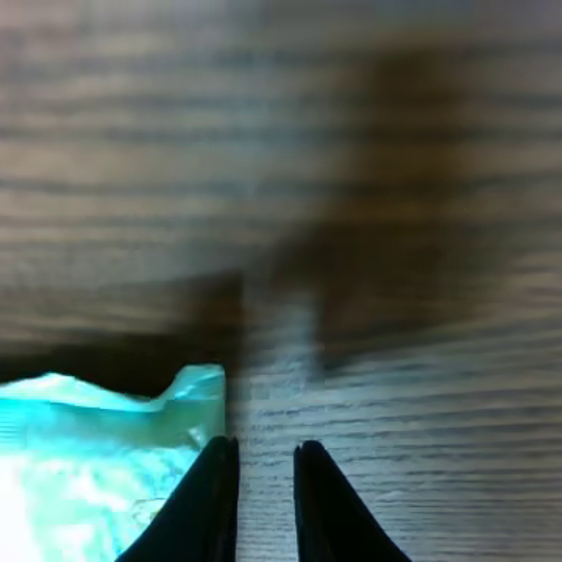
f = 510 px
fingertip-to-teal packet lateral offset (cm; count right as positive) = -5
